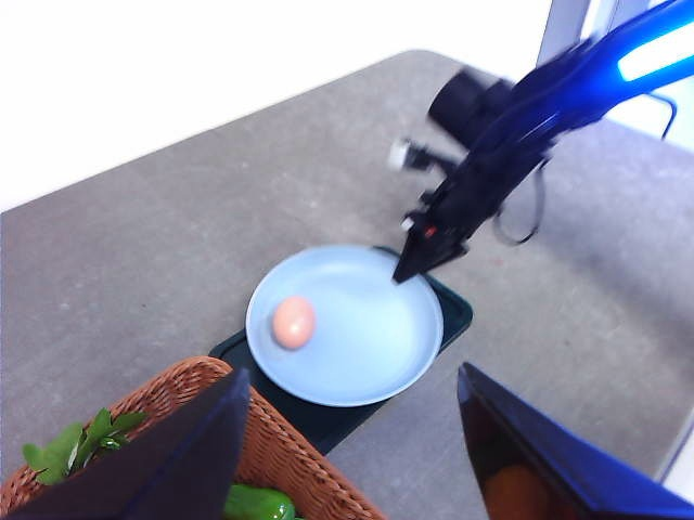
Operator: Which would take more wrapping paper to cover completely, the egg @ (295,316) or the plate @ (374,341)?
Robot: the plate
Operator: Suppose the right arm holds the plate @ (374,341) and the left arm holds the egg @ (295,316), each across its width. Which arm has its fingers closer together, right arm or left arm?
Robot: left arm
